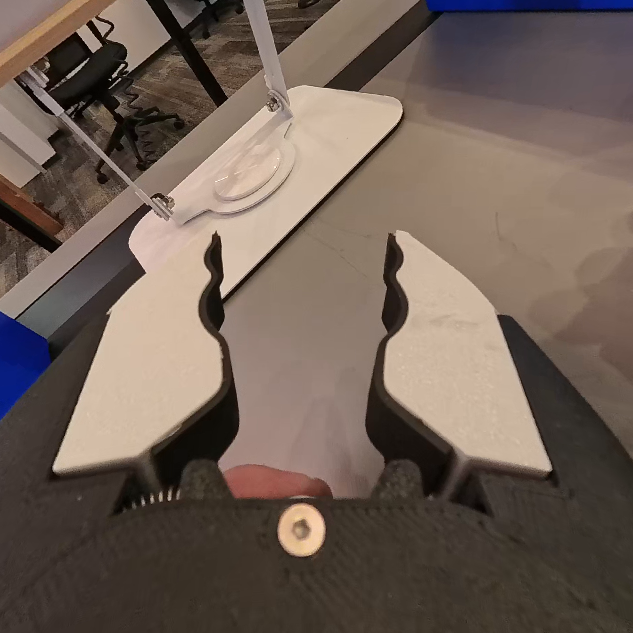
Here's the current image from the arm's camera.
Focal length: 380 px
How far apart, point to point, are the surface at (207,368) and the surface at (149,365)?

0.012 m

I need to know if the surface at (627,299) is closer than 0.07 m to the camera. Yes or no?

No

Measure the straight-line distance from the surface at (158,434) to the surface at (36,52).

0.195 m

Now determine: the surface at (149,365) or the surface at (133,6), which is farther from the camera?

The surface at (133,6)

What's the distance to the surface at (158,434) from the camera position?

0.066 m

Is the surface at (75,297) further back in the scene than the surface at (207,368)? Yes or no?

Yes

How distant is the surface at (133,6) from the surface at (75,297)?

4.366 m

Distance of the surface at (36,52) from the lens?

0.154 m

